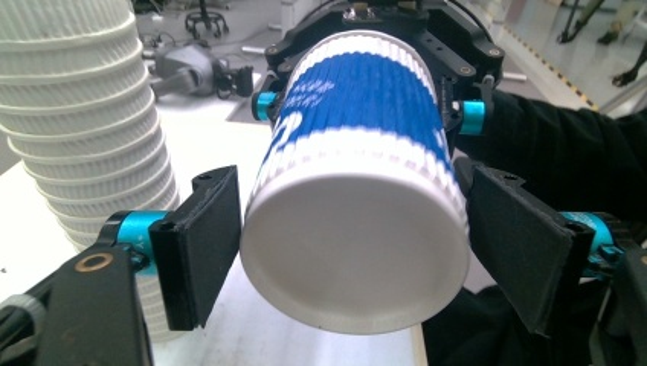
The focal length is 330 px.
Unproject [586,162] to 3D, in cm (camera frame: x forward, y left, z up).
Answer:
(32.4, -26.2, 1.9)

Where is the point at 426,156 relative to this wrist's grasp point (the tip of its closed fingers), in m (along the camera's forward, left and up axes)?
(-0.031, -0.015, 0.013)

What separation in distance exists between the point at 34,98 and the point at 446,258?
0.190 m

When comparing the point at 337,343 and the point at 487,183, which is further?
the point at 337,343

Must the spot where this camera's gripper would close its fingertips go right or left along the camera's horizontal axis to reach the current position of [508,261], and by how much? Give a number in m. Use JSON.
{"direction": "right", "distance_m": 0.034}

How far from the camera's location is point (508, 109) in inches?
11.72

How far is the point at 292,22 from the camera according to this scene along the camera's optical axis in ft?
8.380

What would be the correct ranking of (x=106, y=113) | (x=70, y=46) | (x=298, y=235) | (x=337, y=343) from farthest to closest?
(x=337, y=343), (x=106, y=113), (x=70, y=46), (x=298, y=235)

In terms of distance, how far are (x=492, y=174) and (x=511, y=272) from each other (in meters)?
0.027

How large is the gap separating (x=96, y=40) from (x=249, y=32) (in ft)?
10.413

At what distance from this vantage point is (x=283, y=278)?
8.8cm

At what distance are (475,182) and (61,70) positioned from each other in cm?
18.1

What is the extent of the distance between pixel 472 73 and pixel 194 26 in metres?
3.173

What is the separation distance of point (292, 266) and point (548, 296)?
2.26 inches

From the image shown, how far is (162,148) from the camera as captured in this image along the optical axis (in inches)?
8.54

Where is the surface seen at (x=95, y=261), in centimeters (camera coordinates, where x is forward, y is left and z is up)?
(6.4, 4.5, -1.6)

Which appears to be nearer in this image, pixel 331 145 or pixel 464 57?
pixel 331 145

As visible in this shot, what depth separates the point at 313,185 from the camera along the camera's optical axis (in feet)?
0.246

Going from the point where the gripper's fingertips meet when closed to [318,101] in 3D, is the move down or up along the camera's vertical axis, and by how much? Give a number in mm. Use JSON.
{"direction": "up", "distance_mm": 30}

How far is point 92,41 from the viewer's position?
15.3 cm

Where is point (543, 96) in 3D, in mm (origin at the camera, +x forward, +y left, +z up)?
(2315, -1565, 598)

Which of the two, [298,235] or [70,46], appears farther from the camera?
[70,46]

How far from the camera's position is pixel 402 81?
0.354 ft

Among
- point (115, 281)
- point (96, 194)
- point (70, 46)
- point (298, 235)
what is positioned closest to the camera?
point (115, 281)

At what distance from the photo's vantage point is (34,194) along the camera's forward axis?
437 millimetres

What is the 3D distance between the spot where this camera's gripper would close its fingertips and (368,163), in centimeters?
4.0

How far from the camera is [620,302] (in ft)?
0.190
